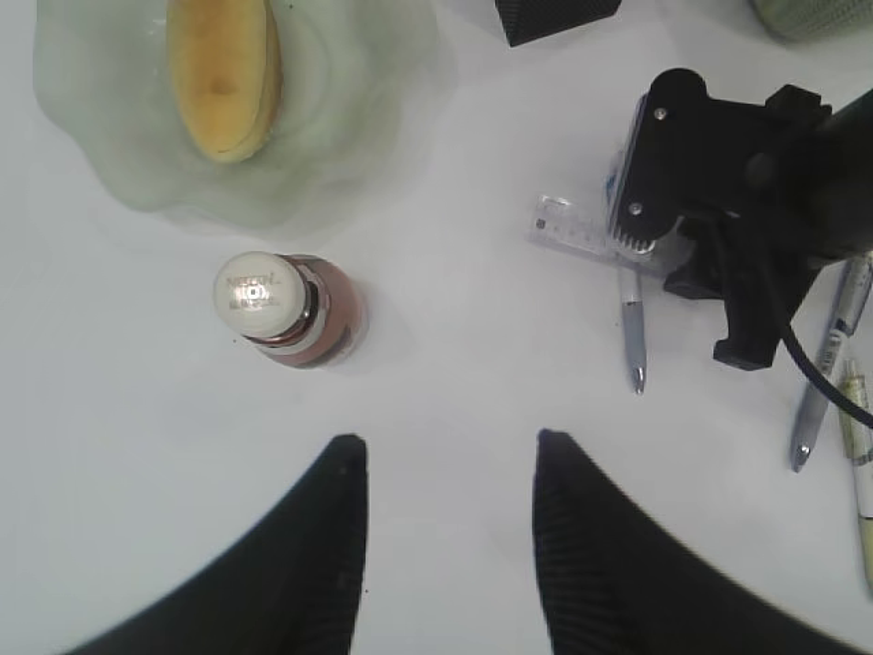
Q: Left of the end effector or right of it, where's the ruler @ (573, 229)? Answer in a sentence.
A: I'd say right.
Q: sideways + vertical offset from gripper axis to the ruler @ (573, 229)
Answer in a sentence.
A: Go 8.1 cm right and 3.4 cm down.
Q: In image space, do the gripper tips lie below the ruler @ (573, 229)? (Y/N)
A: Y.
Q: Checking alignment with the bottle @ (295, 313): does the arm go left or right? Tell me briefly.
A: left
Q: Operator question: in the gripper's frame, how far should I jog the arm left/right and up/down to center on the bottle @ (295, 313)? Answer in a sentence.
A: It's 5.7 cm left and 2.2 cm down.
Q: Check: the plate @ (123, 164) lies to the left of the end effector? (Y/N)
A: Y
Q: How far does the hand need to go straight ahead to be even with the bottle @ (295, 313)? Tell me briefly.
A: 13.7 cm along the approach axis.
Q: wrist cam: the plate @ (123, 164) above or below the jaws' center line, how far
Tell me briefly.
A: Around 1.1 cm up, I think.
